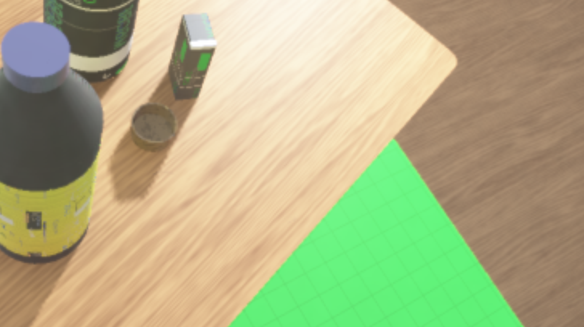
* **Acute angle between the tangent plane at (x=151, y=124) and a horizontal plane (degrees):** 0°
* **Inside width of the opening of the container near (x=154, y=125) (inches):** 1.2 inches
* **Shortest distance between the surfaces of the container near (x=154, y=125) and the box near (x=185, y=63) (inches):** 0.7 inches
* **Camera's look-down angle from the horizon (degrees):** 58°
